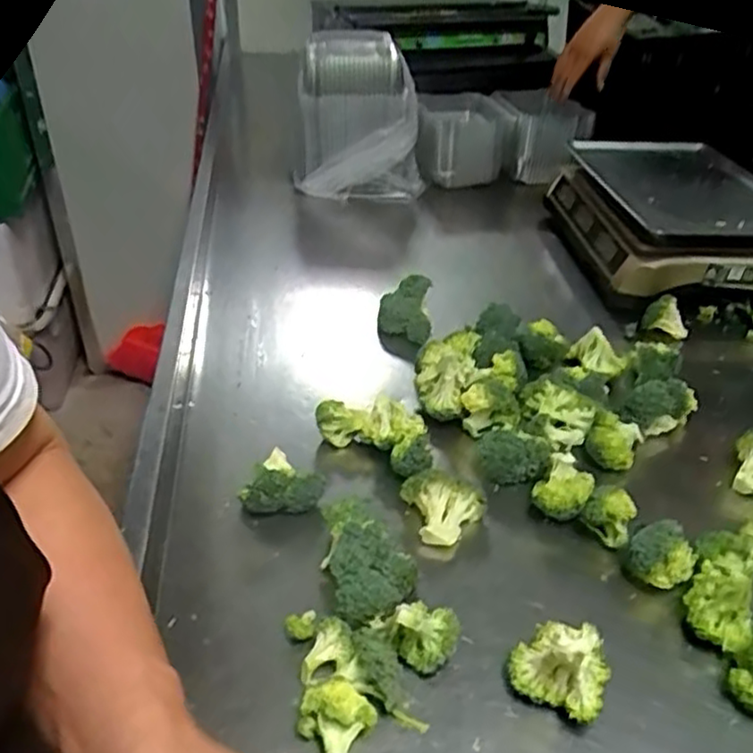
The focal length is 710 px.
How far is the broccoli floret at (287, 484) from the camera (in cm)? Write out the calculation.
Edge pixels: (256, 466), (315, 505)
Physical size ≈ 6.1 cm
Size in the image = √((315 − 256)² + (505 − 466)²) = 71 px
Distance = focal length × physical size ÷ size in the image = 710 × 6.1 ÷ 71 = 61.0 cm
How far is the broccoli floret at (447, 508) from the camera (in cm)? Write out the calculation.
Edge pixels: (420, 472), (454, 544)
Physical size ≈ 6.6 cm
Size in the image = √((454 − 420)² + (544 − 472)²) = 80 px
Distance = focal length × physical size ÷ size in the image = 710 × 6.6 ÷ 80 = 58.6 cm
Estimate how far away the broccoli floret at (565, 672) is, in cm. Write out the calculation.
Edge pixels: (507, 670), (610, 670)
Physical size ≈ 6.9 cm
Size in the image = 610 − 507 = 103 px
Distance = focal length × physical size ÷ size in the image = 710 × 6.9 ÷ 103 = 47.6 cm
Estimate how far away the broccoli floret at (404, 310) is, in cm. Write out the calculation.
Edge pixels: (418, 274), (418, 346)
Physical size ≈ 8.4 cm
Size in the image = 346 − 274 = 72 px
Distance = focal length × physical size ÷ size in the image = 710 × 8.4 ÷ 72 = 82.8 cm
